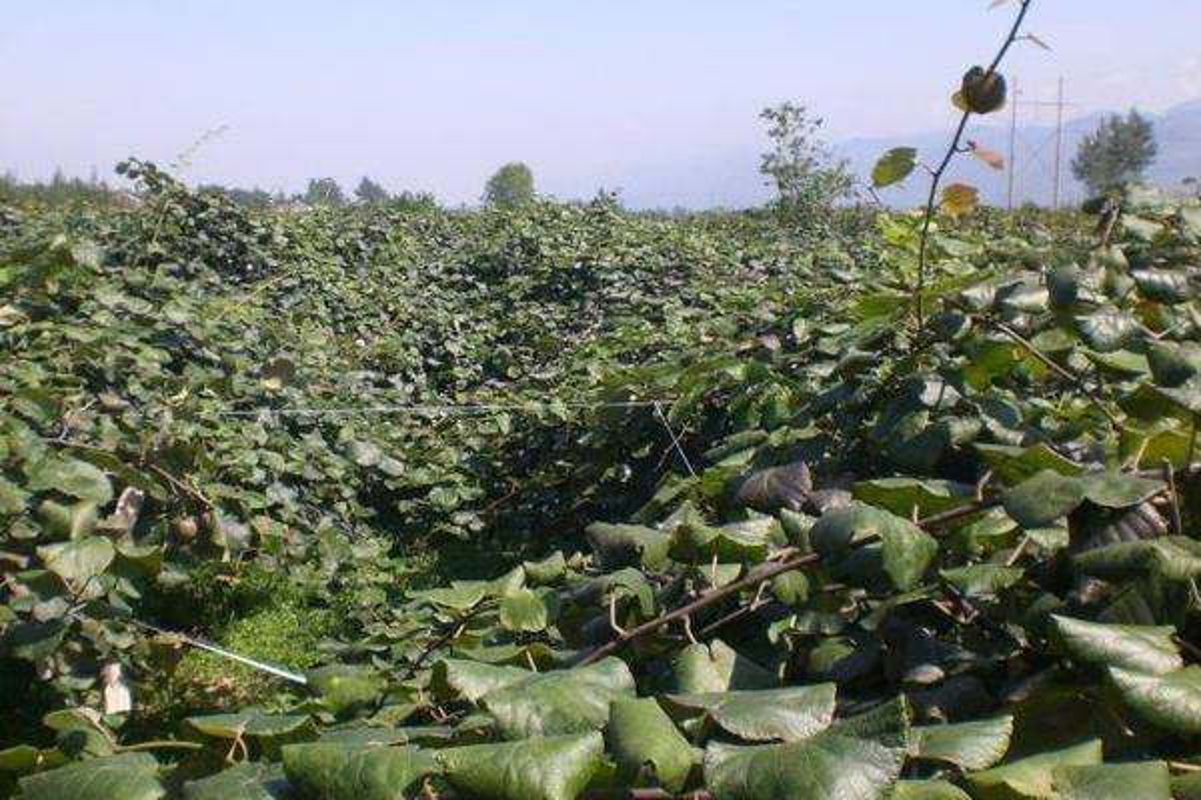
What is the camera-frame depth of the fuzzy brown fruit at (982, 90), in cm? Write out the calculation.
Edges: (958, 91), (1007, 91)
Physical size parallel to the image plane ≈ 6.7 cm
Size in the image = 1007 - 958 = 49 px
Focal length ≈ 1210 px
Depth = focal length * physical size / size in the image = 1210 * 6.7 / 49 = 165.4 cm
